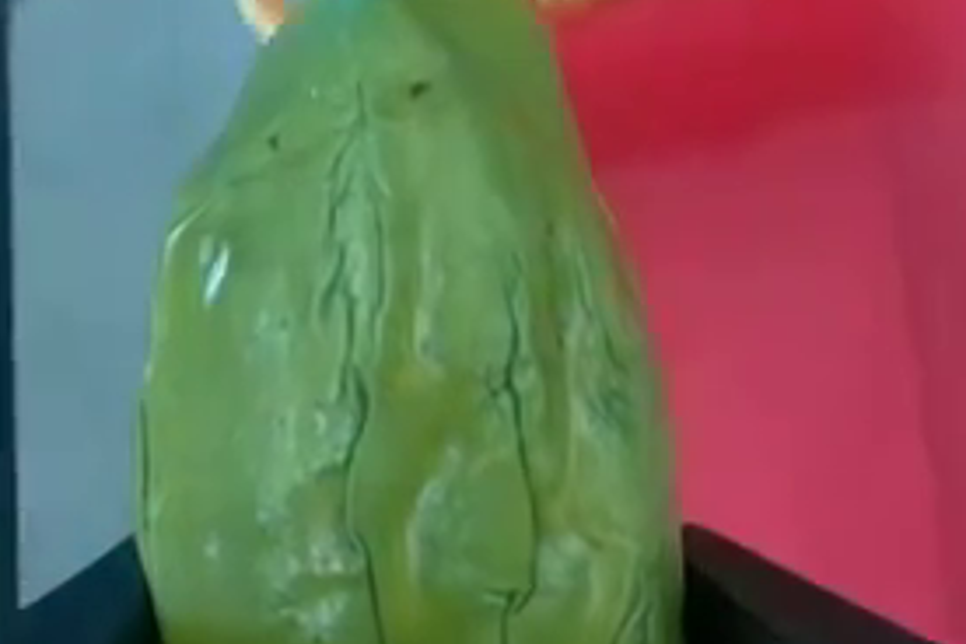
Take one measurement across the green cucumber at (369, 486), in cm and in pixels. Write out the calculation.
True span ~ 3.8 cm
Edge pixels: (138, 514), (666, 452)
Span in pixels = sqrt((666 - 138)**2 + (514 - 452)**2) = 532 px
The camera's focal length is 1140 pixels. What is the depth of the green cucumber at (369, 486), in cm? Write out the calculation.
Depth = focal length * true span / span in pixels = 1140 * 3.8 / 532 = 8.1 cm
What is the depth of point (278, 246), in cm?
8.0
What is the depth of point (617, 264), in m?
0.08
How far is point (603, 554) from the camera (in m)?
0.08
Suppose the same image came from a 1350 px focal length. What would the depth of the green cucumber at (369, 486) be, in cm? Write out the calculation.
Depth = focal length * true span / span in pixels = 1350 * 3.8 / 532 = 9.6 cm
